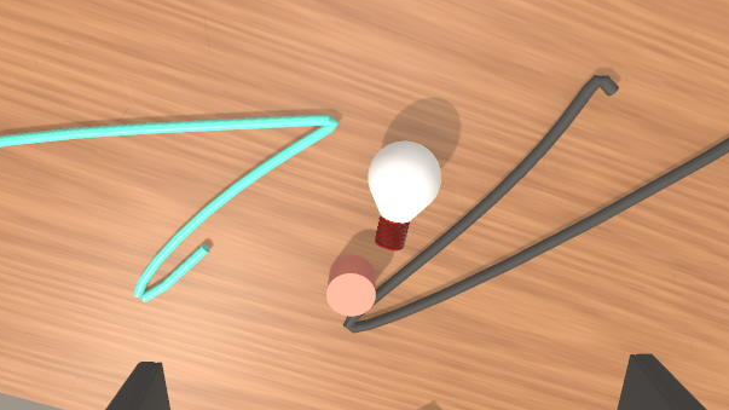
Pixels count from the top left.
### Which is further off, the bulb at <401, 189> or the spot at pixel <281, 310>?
The spot at pixel <281, 310>.

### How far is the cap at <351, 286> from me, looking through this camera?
9.4 inches.

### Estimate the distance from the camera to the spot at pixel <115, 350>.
10.8 inches.

